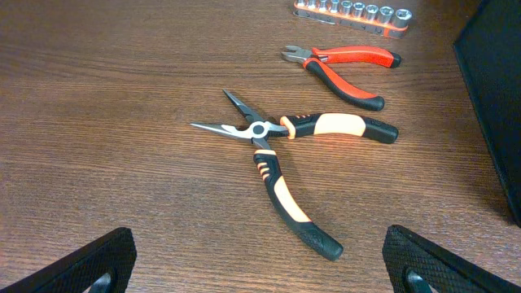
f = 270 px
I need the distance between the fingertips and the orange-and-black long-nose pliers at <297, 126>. 128 mm
